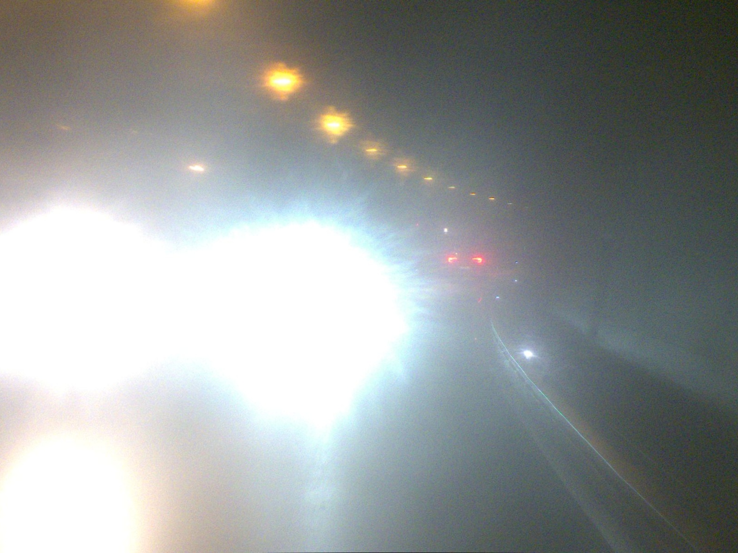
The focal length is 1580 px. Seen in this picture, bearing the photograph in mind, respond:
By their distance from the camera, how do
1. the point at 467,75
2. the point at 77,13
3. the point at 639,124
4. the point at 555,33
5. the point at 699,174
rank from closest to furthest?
the point at 699,174 < the point at 639,124 < the point at 77,13 < the point at 555,33 < the point at 467,75

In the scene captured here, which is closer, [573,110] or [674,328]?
[674,328]

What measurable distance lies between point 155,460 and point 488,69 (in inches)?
568

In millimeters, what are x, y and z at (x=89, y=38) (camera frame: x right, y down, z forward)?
(-4542, -3844, 25693)

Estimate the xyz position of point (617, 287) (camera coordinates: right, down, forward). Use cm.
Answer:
(380, 17, 2408)

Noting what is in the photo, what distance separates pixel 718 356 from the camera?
1432cm

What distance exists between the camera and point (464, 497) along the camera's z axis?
9921 mm

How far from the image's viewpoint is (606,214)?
85.3 ft

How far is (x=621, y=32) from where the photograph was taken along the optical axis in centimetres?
1950

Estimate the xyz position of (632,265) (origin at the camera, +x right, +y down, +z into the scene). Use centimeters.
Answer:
(362, -15, 2172)

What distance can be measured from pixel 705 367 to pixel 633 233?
24.1ft

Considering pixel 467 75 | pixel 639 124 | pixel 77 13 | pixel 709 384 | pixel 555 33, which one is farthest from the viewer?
pixel 467 75

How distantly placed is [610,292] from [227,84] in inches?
491

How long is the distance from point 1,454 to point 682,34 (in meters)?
7.99

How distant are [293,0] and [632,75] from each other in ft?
16.9

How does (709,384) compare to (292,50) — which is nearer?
(709,384)

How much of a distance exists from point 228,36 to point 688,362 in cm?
1280

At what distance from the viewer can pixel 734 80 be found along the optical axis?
13856 millimetres

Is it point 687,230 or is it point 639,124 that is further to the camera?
point 639,124

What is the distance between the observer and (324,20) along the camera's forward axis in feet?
79.8

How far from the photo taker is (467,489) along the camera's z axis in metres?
10.2

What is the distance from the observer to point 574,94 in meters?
27.0

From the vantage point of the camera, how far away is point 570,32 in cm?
2331
